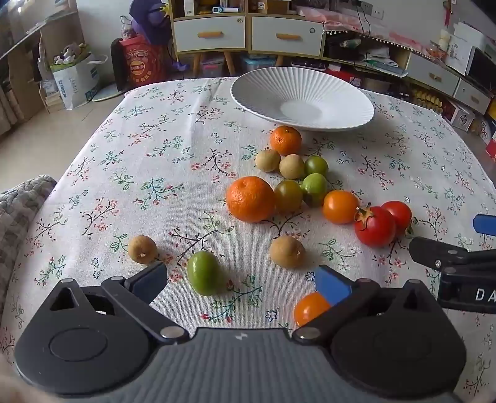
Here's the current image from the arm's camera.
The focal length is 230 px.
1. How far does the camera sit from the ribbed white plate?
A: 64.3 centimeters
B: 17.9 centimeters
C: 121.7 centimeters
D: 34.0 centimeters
D
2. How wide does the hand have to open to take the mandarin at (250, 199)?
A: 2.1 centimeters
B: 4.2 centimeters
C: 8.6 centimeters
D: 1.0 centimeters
B
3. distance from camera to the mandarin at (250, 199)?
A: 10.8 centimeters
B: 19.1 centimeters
B
